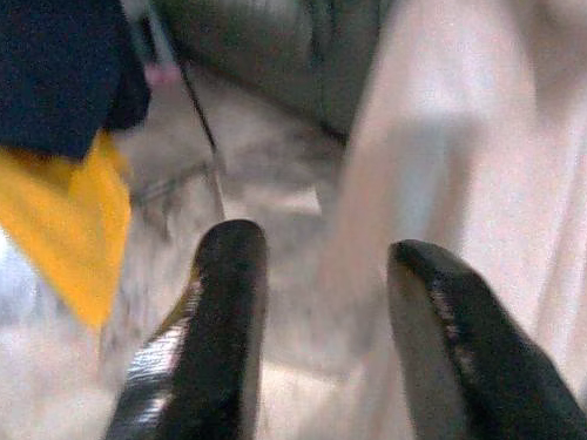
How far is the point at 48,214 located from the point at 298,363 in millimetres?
502

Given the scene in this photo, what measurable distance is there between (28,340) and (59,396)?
6.37 inches

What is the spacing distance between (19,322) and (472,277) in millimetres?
1129

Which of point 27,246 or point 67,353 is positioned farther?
point 67,353

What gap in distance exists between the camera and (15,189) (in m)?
0.641

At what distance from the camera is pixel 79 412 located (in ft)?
2.798

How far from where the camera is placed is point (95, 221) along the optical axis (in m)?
0.805

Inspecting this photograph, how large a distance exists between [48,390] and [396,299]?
3.198 feet

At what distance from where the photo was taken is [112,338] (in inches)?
37.59

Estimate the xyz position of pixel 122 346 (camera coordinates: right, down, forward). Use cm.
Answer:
(-33.9, 25.2, 93.9)

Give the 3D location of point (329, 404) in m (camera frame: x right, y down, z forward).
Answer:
(0.063, 0.326, 0.835)

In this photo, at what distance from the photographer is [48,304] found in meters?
1.034

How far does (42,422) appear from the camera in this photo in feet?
2.774

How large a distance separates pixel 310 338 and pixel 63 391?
0.472 meters

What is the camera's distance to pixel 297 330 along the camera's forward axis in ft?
3.091

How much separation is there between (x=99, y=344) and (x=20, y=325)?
0.195 metres

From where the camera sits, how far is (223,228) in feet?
0.326

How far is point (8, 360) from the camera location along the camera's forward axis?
3.073 feet

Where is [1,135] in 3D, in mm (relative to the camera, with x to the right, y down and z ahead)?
(-345, -100, 559)
